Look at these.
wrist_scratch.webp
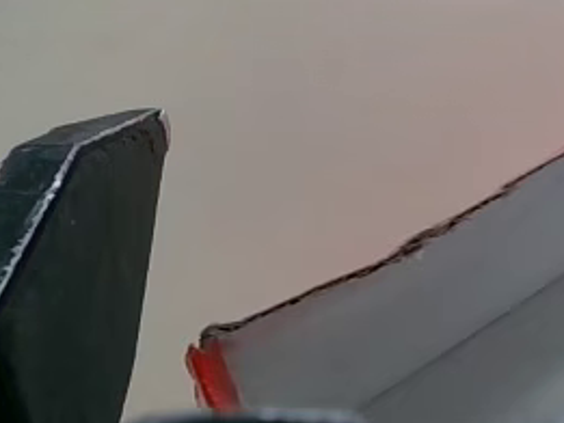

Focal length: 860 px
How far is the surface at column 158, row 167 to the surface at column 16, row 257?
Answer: approx 39 mm
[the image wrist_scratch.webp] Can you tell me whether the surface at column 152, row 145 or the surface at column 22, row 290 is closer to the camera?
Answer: Looks like the surface at column 22, row 290.
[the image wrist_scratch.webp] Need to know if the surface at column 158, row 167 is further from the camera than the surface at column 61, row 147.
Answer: yes
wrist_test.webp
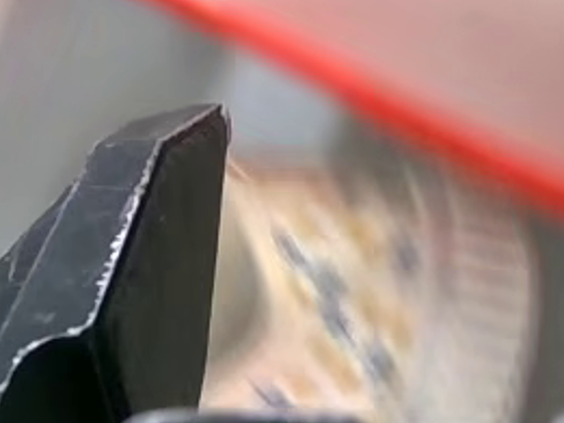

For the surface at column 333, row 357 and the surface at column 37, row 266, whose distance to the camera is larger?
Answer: the surface at column 333, row 357
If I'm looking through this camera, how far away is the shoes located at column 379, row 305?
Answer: It's 166 mm away.
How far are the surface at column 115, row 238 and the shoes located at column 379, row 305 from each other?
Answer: Roughly 104 mm.
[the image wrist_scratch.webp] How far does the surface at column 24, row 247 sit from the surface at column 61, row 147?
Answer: Close to 14 mm.
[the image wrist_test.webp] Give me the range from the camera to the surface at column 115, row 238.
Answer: It's about 68 mm away.
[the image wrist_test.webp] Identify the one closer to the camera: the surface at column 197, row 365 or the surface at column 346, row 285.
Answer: It's the surface at column 197, row 365.
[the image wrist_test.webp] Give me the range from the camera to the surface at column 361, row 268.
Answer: I'd estimate 169 mm.
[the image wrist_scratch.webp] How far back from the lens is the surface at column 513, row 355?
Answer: Looks like 185 mm.
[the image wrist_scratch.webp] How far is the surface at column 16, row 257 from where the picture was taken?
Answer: Approximately 67 mm.
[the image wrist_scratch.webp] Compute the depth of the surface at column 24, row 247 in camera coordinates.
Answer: The surface at column 24, row 247 sits about 68 mm away.
